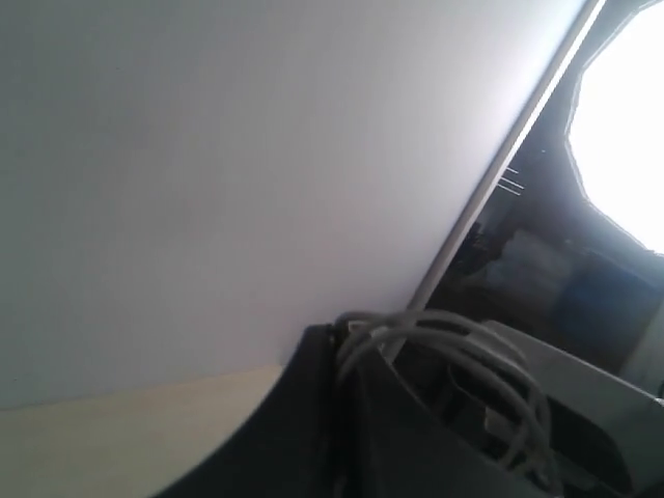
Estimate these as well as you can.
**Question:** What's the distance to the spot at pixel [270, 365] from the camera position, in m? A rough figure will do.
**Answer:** 1.03

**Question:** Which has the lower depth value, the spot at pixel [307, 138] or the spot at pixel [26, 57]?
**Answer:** spot at pixel [26, 57]

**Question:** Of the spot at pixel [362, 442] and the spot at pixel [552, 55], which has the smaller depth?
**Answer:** spot at pixel [362, 442]

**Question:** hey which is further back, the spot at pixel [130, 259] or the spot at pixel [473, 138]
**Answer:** spot at pixel [473, 138]

